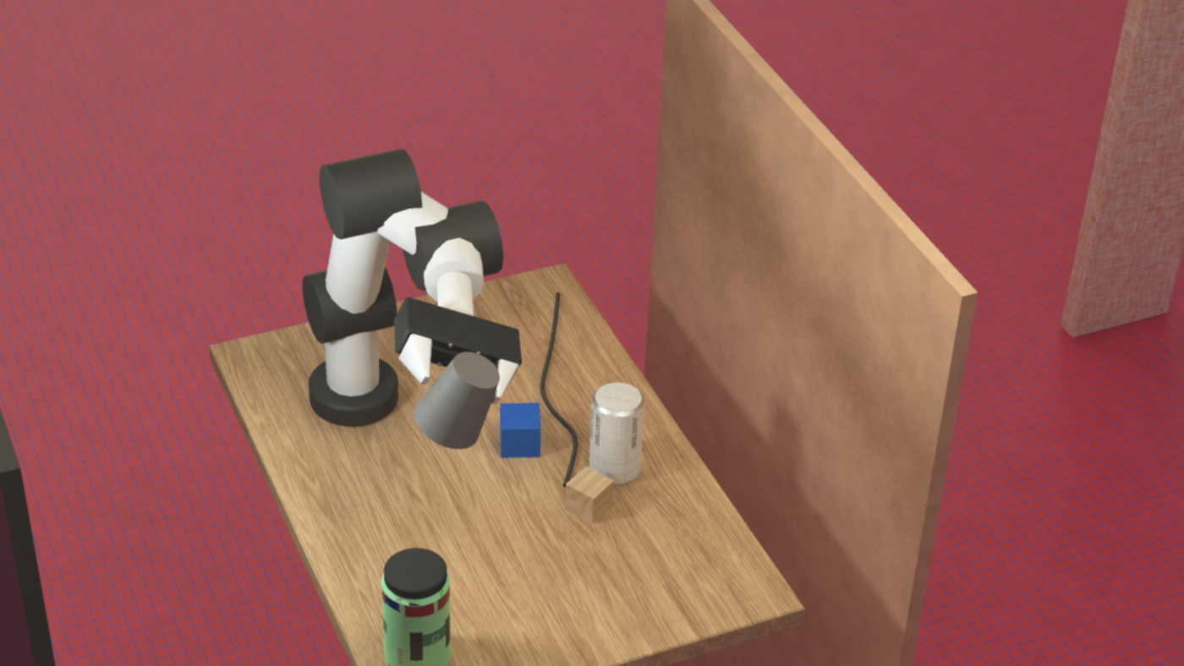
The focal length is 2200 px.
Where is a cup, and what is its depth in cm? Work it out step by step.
Location: (458, 401)
Endpoints: (438, 444), (472, 352)
Apparent size = √((472 − 438)² + (444 − 352)²) = 98 px
Actual size ≈ 10.8 cm
Distance = focal length × actual size / apparent size = 2200 × 10.8 / 98 = 242.4 cm
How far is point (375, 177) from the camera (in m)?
2.56
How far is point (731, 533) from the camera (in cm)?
274.4
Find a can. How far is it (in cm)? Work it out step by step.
Location: (616, 432)
Endpoints: (614, 484), (618, 383)
Apparent size = √((618 − 614)² + (484 − 383)²) = 101 px
Actual size ≈ 13.3 cm
Distance = focal length × actual size / apparent size = 2200 × 13.3 / 101 = 289.7 cm
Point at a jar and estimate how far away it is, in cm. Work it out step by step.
Location: (416, 609)
Endpoints: (382, 606), (450, 606)
Apparent size = 450 − 382 = 68 px
Actual size ≈ 7.6 cm
Distance = focal length × actual size / apparent size = 2200 × 7.6 / 68 = 245.9 cm
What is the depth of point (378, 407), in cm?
287.2
